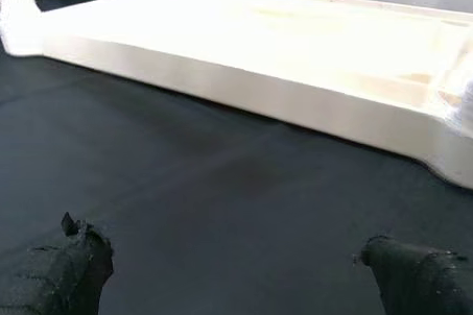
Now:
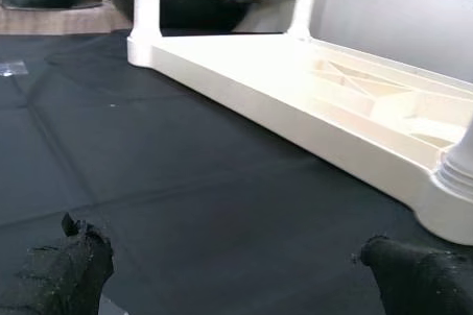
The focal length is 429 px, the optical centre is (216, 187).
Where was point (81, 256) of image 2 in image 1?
on the gripper
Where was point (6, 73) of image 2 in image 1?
out of view
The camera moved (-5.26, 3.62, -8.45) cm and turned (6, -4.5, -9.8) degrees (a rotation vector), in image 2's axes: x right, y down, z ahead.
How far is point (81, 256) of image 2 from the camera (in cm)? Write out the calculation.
Match in image 1: it moves with the camera, so can't triangulate
Depth by eye ≈ 8.4 cm
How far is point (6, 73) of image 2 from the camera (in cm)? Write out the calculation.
Match in image 1: out of view, so can't triangulate
Depth by eye ≈ 47.7 cm
